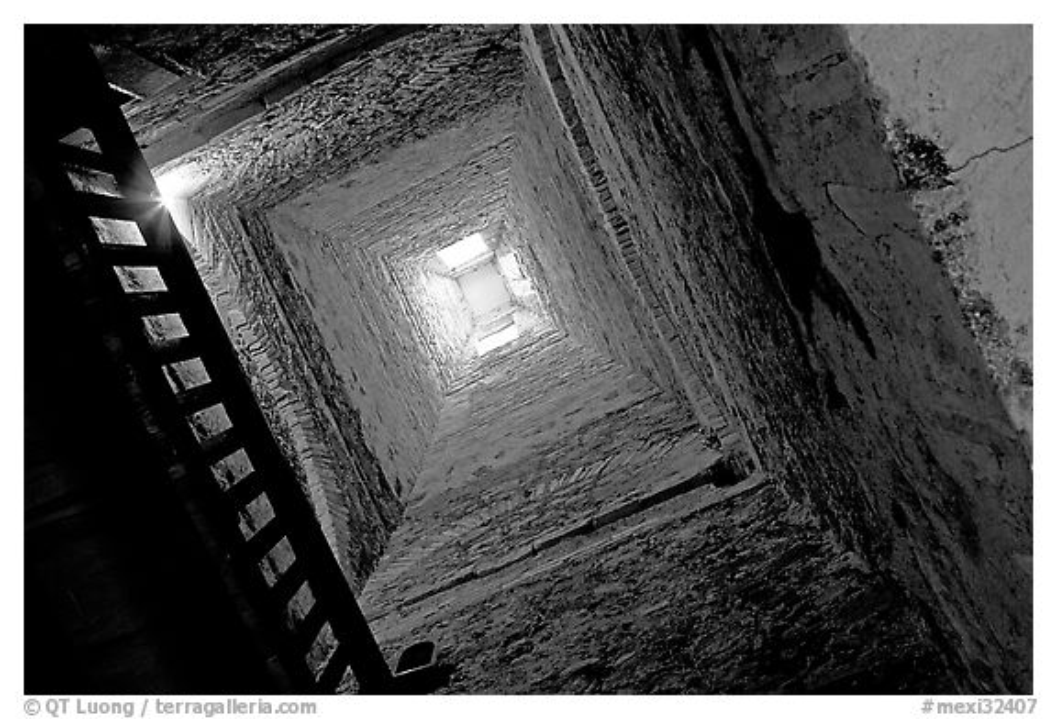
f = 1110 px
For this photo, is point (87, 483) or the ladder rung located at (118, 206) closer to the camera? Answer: Point (87, 483) is closer.
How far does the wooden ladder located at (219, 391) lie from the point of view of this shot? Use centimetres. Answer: It's about 499.0cm away.
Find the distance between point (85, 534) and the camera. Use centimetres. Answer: Close to 388.6cm.
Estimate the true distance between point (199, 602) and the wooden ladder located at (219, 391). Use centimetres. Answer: roughly 123.2cm
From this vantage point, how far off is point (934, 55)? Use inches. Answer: Its depth is about 102.0in.
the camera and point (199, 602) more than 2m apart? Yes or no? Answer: Yes.
